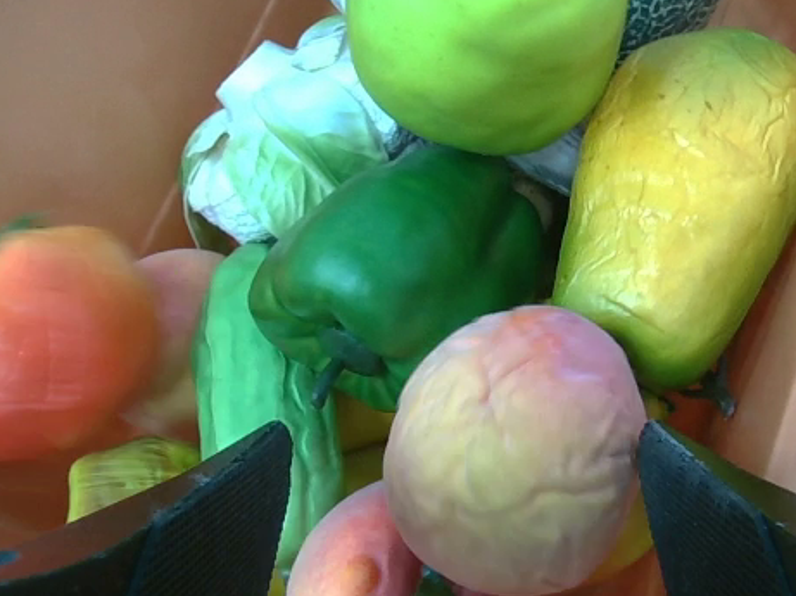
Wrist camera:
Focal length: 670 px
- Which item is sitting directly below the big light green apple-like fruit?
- the green bell pepper
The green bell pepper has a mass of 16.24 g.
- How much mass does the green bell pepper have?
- The green bell pepper has a mass of 16.24 g.
- What's the fingertip-to-target distance if the target is the peach located at (513, 444) in centimeters?
- I estimate 1.5 centimeters.
- From the fingertips, how far forward (along the gripper axis) is the bin located at (66, 99) in centimeters?
- I'd say 15.0 centimeters.
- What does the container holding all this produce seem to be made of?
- It seems to be made of smooth plastic.
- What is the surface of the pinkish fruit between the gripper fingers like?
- wrinkled and creased
- which way to nudge the arm for the bin located at (66, 99), left or right
- I'm going with left.
